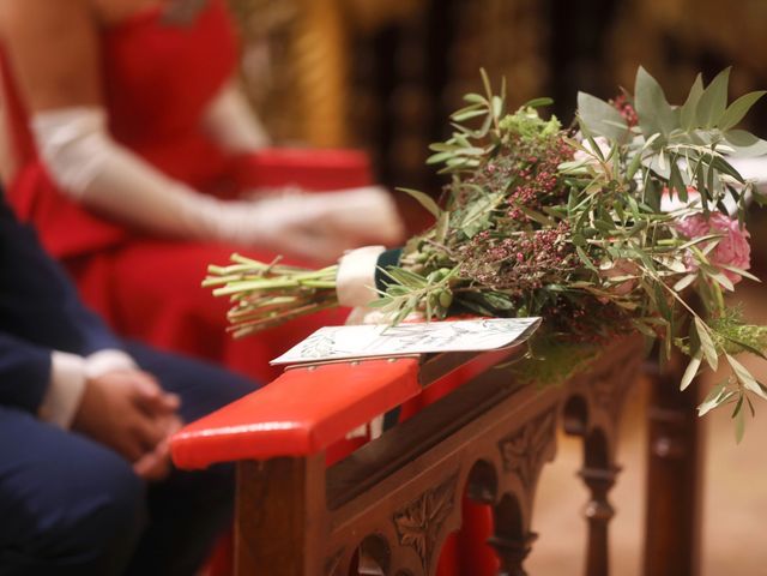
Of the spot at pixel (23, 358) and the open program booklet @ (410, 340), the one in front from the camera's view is the open program booklet @ (410, 340).
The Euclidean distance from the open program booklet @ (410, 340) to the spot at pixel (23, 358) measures 2 feet.
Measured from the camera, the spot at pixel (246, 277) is 5 feet away.
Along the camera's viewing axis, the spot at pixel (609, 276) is 5 feet out.
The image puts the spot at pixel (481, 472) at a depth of 5 feet.
